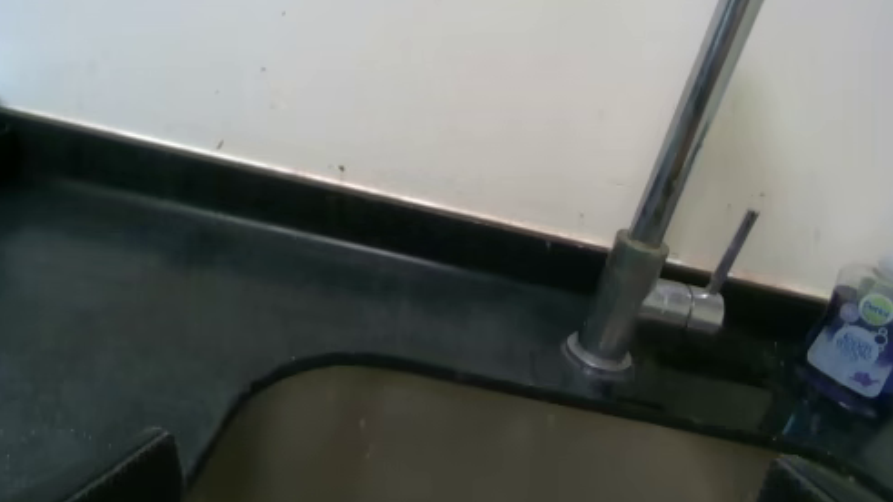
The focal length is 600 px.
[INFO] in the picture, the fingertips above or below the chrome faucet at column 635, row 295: below
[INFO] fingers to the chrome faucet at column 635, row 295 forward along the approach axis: 268 mm
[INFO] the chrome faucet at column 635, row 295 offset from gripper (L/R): right by 95 mm
